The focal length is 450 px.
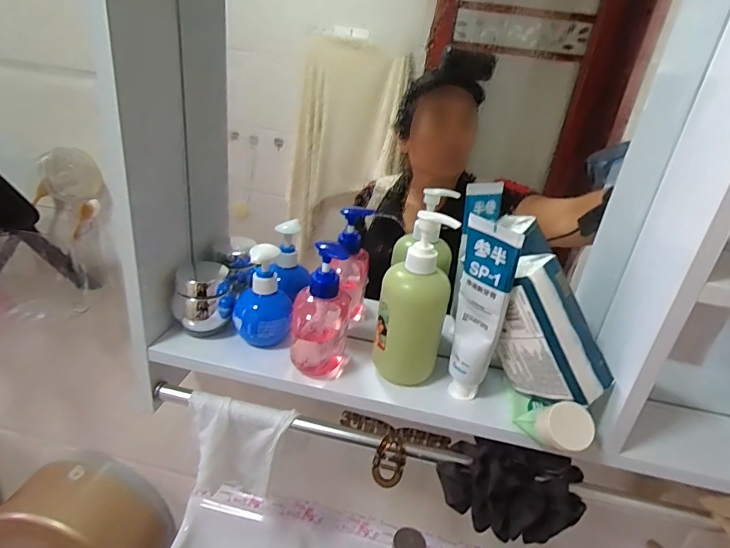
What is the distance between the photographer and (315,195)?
2.127 metres

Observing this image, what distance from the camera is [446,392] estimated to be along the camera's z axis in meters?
0.494

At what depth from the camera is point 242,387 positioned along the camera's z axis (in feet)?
2.062

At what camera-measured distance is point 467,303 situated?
17.65 inches

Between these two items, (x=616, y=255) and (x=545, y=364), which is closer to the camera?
(x=545, y=364)

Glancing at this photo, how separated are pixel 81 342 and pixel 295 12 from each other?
1695mm

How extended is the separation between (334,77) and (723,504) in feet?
5.998

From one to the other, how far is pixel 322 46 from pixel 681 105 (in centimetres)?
162.5

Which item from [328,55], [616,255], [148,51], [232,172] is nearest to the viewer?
[148,51]

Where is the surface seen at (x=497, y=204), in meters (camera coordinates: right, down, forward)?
(0.160, -0.083, 0.542)

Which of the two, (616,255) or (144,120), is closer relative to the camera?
(144,120)

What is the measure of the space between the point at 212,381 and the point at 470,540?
0.457 meters

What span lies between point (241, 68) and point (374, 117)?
0.599m

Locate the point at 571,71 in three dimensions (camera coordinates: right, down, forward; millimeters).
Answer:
(827, -812, 1807)

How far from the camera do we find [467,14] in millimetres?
1625

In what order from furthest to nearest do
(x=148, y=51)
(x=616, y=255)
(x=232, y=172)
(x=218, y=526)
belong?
(x=232, y=172) → (x=218, y=526) → (x=616, y=255) → (x=148, y=51)

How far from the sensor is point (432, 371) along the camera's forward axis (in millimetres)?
501

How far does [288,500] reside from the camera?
2.368ft

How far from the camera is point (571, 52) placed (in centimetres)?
164.9

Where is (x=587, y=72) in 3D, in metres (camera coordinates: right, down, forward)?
(0.830, -0.752, 1.680)

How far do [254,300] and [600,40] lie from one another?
171.4cm

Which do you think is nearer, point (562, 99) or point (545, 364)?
point (545, 364)

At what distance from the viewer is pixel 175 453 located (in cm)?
82.7
